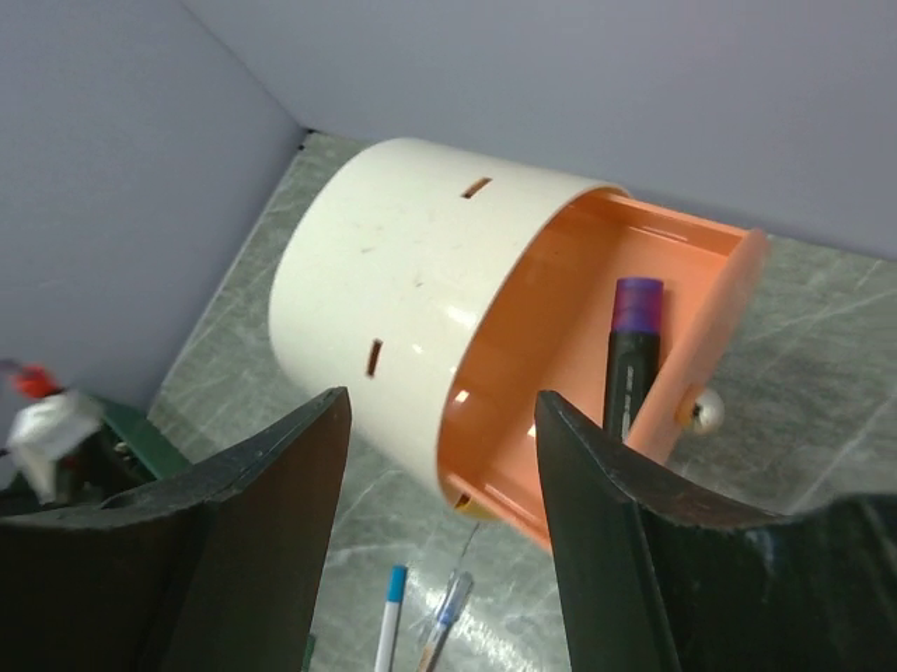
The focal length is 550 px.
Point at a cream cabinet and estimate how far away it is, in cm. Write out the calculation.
Position in the image: (407, 294)
Endpoints: (276, 276), (724, 412)
Size in the image = √((724 - 276)² + (412 - 276)²) = 468 px
Actual size ≈ 27.6 cm
Distance = focal length × actual size / size in the image = 550 × 27.6 / 468 = 32.4 cm
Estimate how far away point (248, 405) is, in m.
0.678
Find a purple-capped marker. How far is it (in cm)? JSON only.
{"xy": [631, 356], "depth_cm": 29.7}
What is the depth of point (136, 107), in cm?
67.0
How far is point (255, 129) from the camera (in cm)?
79.6
